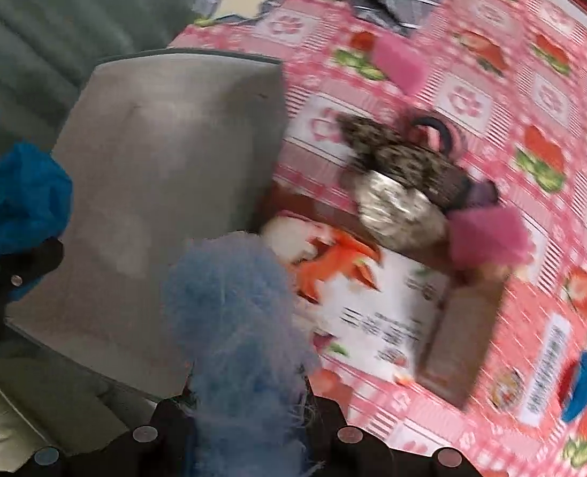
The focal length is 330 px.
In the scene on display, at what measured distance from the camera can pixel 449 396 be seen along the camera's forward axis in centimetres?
16.3

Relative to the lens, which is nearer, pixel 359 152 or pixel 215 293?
pixel 215 293

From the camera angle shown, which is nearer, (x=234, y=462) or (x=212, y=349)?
(x=234, y=462)

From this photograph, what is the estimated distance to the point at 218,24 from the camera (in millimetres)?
394

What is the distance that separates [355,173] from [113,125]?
27.6 centimetres

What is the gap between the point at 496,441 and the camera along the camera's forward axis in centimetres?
25.8

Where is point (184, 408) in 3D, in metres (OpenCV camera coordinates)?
(-0.031, 0.049, 0.084)

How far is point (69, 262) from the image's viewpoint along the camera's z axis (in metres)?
0.301

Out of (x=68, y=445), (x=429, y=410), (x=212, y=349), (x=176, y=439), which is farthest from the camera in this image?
(x=68, y=445)

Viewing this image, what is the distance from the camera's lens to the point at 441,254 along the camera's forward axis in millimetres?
278

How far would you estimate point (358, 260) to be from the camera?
24.5 centimetres

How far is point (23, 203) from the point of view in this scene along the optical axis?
0.377 ft

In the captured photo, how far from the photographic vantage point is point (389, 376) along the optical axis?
225 mm

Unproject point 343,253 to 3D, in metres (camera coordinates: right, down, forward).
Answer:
(0.037, 0.011, 0.247)

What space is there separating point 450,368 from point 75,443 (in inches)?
29.17

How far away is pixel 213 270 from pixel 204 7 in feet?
1.540

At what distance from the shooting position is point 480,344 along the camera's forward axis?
15.5 cm

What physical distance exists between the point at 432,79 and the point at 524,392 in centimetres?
35.6

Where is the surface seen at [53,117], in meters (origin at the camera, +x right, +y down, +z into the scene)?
(-0.559, -0.322, 0.607)

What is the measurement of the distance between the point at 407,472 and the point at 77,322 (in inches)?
13.98

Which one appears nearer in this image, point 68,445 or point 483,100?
point 483,100

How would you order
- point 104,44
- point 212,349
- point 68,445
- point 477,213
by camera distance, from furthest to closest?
point 104,44
point 68,445
point 477,213
point 212,349

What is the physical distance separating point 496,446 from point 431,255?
22.7 centimetres
